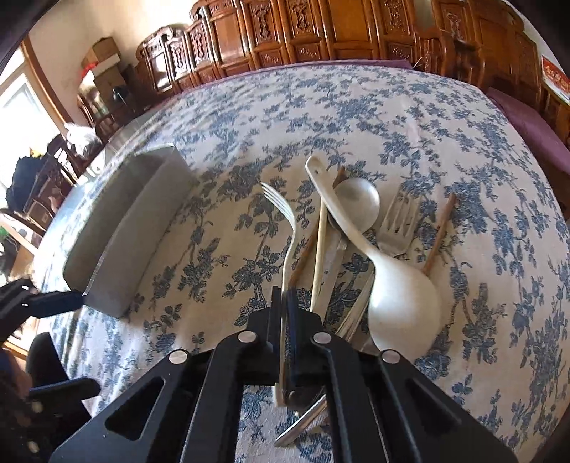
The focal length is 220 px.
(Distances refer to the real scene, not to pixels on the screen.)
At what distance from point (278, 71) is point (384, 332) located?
63.9 cm

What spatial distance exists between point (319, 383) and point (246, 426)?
93mm

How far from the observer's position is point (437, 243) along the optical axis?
141 mm

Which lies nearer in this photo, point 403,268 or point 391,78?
point 403,268

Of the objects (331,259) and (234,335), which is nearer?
(234,335)

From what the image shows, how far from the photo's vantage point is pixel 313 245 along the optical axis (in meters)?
0.169

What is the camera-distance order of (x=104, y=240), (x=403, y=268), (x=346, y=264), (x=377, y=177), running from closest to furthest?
(x=403, y=268), (x=346, y=264), (x=377, y=177), (x=104, y=240)

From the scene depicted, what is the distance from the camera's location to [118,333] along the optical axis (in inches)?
6.56

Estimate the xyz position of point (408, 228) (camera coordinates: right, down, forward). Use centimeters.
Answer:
(9.9, -0.9, 15.5)

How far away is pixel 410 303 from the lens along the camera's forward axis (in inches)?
4.04

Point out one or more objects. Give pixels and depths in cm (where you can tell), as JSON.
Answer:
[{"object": "white plastic fork", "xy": [288, 212]}, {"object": "smaller spoon", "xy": [358, 203], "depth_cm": 16.8}, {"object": "metal fork", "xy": [397, 228], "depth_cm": 15.7}, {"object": "large white spoon", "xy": [399, 306], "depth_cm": 10.4}]

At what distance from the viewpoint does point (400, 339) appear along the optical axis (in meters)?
0.100

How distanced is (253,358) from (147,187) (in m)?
0.199

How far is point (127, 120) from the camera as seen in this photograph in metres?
1.284

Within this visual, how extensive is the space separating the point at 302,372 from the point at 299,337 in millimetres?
17

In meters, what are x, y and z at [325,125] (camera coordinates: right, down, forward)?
(0.054, -0.150, 0.255)

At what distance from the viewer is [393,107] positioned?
0.257 metres

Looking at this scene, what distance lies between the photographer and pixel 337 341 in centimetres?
7.6
